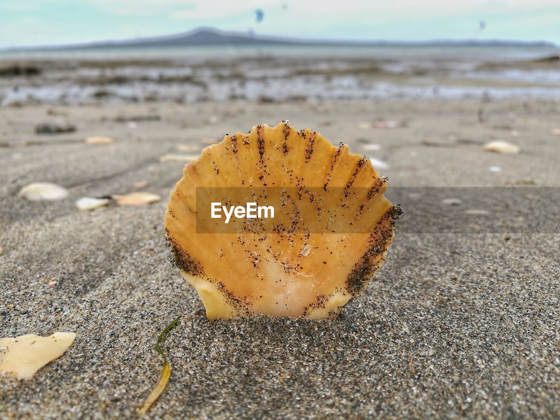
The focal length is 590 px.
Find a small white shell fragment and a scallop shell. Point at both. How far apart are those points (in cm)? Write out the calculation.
Small white shell fragment: pixel (43, 192), depth ~ 27.9 cm
Scallop shell: pixel (279, 255), depth ~ 16.7 cm
Difference across the image ~ 11.3 cm
Depth difference = 27.9 - 16.7 = 11.2 cm
Total distance = sqrt(difference across the image**2 + depth difference**2) = sqrt(11.3**2 + 11.2**2) = 15.9 cm
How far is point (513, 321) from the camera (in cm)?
16.9
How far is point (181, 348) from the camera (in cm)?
16.1
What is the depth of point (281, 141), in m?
0.16
